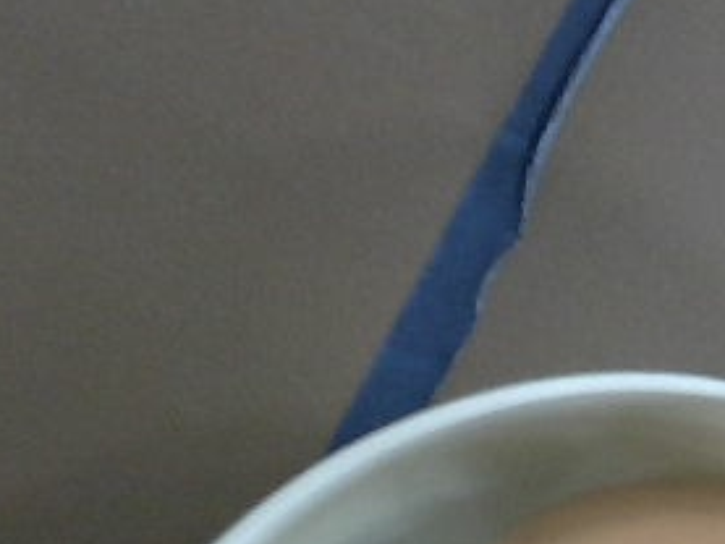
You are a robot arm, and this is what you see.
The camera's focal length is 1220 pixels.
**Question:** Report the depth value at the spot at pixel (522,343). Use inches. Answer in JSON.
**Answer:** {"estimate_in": 6.6}

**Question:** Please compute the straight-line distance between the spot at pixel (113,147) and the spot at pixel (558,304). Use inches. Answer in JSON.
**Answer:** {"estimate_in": 2.5}

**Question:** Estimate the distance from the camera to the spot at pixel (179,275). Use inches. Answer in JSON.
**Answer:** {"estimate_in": 6.5}

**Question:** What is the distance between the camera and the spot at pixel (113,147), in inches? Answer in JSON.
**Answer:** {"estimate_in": 6.5}

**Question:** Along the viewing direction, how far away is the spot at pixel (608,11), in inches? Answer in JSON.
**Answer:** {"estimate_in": 6.7}

